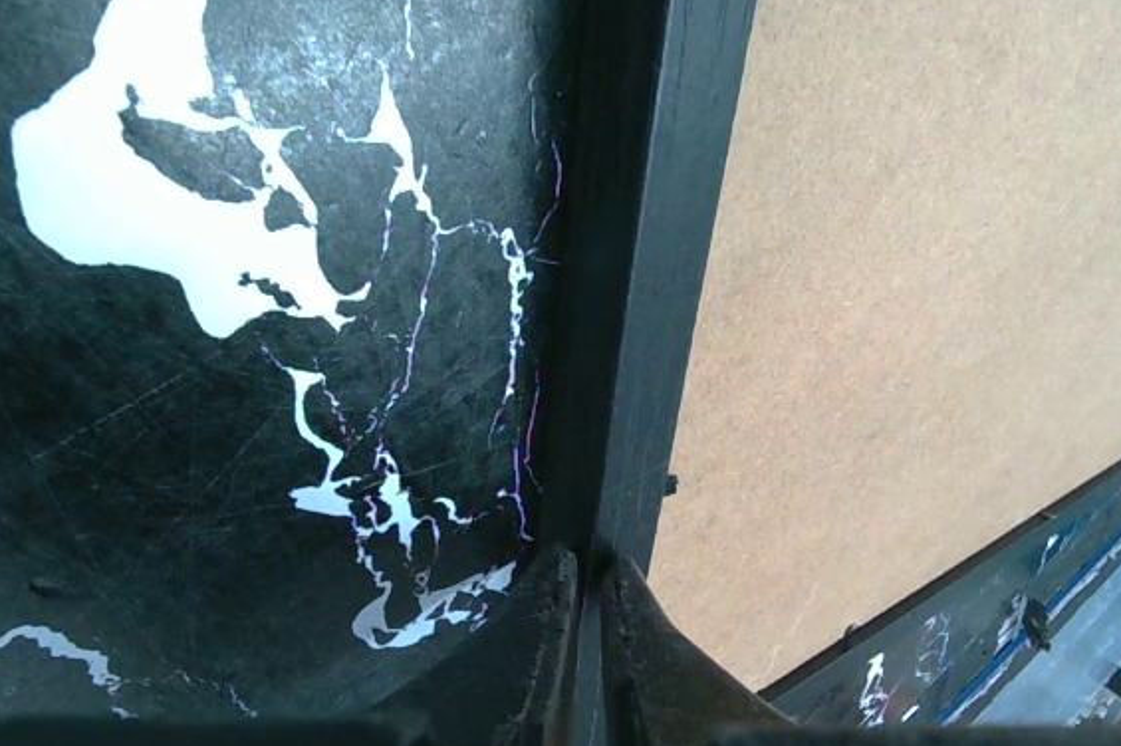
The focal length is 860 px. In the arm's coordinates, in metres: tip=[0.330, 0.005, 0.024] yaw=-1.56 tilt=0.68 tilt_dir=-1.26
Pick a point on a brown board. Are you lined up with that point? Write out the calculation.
Brown board: pixel (1044, 161)
Where the gripper would land if lowered vertically: (548, 528)
Offset right in the picture ≈ 0.126 m
Offset up in the picture ≈ 0.043 m
Picture right, in the arm's axes = (cos(yaw), sin(yaw)) = (cos(-1.56), sin(-1.56)) = (0.011, -1.000)
Picture up, in the arm's axes = (-sin(yaw), cos(yaw)) = (1.000, 0.011)
Move = offset right × picture right + offset up × picture up = 0.126 × (0.011, -1.000) + 0.043 × (1.000, 0.011) = (0.044, -0.126) m
New position = tip + move = (0.330, 0.005) + (0.044, -0.126) = (0.374, -0.121) m
Length of the move = √(0.044² + (-0.126)²) = 0.133 m
Lined up (within 0.02 m)? 0.133 ≥ 0.02, so no
